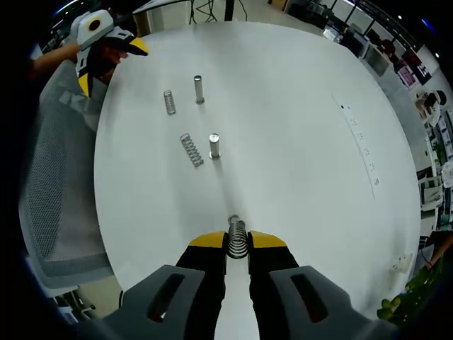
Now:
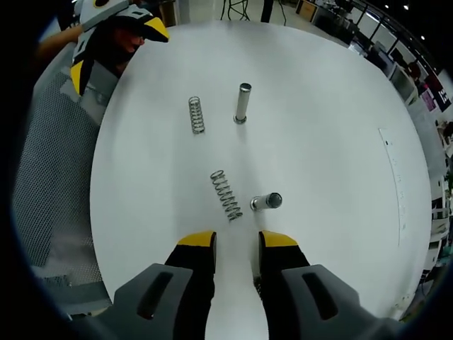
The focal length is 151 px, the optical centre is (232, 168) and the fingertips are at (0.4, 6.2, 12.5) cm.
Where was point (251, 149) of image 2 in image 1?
[209, 119]
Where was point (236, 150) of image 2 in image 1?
[198, 122]
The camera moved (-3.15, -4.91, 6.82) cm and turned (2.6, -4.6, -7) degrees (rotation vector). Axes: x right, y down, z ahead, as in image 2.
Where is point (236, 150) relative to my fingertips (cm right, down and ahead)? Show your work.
Match in image 1: (198, 122)
Lens distortion: too large to triangulate
Estimated depth: about 17.1 cm
Right of the camera = (x - centre x) * depth / focal length = (236 - 232) * 17.1 / 151 = 0.5 cm
Down from the camera = (y - centre y) * depth / focal length = (150 - 168) * 17.1 / 151 = -2.0 cm
Offset = (right, down, depth) - fingertips = (0.5, -2.0, 17.1) - (0.4, 6.2, 12.5) = (0.1, -8.2, 4.6) cm
Between the fingers? no
